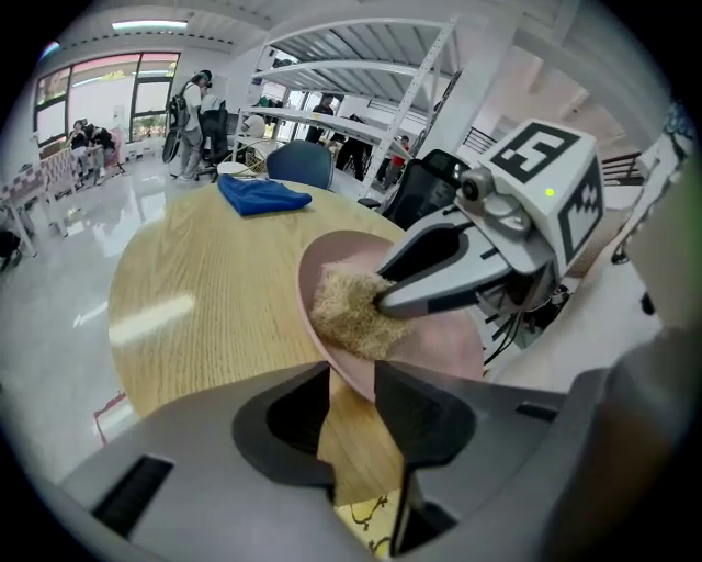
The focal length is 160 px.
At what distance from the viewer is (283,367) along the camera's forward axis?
11.2cm

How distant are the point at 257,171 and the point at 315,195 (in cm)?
130.4

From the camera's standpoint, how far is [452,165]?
2.819 ft

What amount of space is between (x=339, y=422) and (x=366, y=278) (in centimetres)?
11.0

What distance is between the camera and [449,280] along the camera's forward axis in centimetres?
10.1

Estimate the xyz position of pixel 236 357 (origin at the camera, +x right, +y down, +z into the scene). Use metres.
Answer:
(-0.082, 0.056, 0.101)

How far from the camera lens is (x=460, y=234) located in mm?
114

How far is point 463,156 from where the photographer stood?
4.237 meters

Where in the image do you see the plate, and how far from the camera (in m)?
(445, 341), 0.193 m

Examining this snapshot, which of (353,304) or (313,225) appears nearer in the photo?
(353,304)

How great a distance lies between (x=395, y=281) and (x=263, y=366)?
0.136 metres

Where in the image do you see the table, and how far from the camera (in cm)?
[197, 298], 11.5 cm

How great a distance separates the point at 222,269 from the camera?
5.74 inches

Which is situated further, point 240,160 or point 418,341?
point 240,160

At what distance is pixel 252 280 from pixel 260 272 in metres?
0.014

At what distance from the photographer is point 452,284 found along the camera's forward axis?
9.9 centimetres

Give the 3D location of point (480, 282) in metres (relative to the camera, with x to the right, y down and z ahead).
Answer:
(0.081, 0.001, 0.087)

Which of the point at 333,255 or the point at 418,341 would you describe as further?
the point at 333,255

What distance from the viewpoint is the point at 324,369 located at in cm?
9.2
